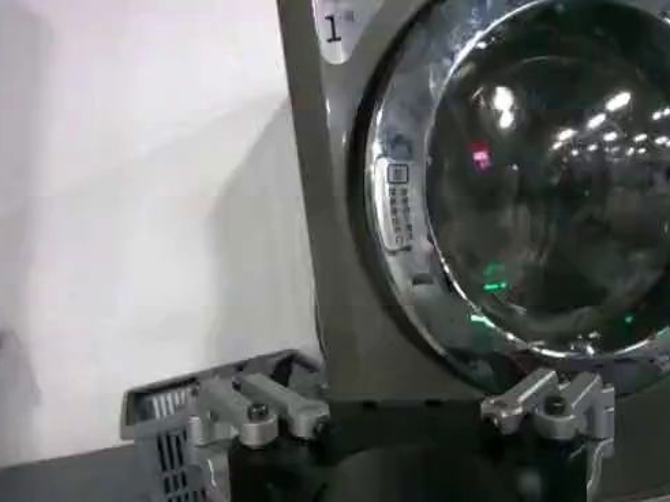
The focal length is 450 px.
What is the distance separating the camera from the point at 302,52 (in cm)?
55.4

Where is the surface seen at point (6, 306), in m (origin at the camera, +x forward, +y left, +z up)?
(1.288, 0.882, -0.150)

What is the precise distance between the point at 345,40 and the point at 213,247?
880mm

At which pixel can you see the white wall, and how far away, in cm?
(101,205), 129.0 cm

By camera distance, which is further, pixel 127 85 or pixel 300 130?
pixel 127 85

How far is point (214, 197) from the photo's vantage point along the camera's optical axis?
51.26 inches

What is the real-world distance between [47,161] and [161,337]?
562 millimetres

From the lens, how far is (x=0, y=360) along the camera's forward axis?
4.250ft

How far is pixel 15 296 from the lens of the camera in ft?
4.231

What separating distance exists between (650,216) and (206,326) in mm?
1116

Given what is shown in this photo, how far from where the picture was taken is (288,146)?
4.278 feet

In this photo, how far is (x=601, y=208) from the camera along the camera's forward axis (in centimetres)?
55.9

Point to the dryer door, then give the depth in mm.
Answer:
[572,178], 557 mm

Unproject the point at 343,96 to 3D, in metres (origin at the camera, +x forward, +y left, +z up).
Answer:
(0.544, -0.011, 0.186)

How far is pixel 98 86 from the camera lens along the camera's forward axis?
50.21 inches

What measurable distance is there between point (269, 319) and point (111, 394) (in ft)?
1.611

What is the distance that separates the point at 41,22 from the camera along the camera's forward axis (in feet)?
4.145

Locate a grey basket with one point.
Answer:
[163,408]
